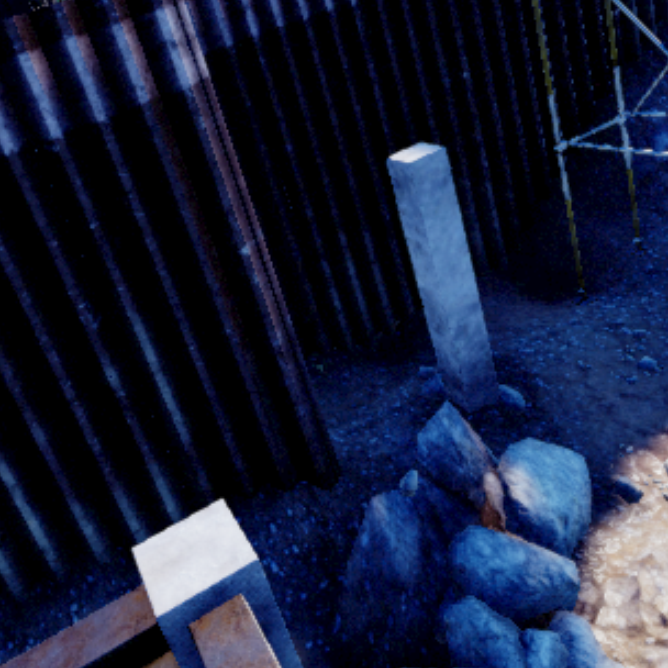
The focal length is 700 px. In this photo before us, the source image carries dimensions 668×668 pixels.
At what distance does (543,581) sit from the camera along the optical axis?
7.76 metres

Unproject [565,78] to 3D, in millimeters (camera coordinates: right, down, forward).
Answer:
(4836, -5457, 14822)

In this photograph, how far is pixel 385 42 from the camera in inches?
497

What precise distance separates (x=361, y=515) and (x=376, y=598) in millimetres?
1852

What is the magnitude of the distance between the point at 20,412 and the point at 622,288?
10915mm

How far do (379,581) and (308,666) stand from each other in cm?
129

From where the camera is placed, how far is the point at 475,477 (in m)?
8.85

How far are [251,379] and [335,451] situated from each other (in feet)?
8.84

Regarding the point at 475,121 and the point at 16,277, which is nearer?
the point at 16,277

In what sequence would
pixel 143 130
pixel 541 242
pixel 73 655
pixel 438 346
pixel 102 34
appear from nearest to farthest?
pixel 73 655
pixel 102 34
pixel 143 130
pixel 438 346
pixel 541 242

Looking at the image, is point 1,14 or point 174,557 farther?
point 1,14

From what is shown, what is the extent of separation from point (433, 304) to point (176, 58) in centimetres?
536

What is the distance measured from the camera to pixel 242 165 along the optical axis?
12.1 metres

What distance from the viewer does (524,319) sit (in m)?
14.0

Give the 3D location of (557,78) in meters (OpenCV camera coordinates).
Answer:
(4.67, -5.48, 14.86)

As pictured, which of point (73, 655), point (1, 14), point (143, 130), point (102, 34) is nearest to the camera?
point (73, 655)

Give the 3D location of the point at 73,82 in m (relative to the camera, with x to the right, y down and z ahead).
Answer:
(-2.74, -2.64, 6.89)

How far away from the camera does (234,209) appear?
812cm

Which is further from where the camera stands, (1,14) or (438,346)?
(438,346)

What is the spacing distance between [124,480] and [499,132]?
1022 cm

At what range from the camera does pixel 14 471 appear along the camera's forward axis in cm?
798

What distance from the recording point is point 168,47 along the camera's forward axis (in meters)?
7.15

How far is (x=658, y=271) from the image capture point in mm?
13740
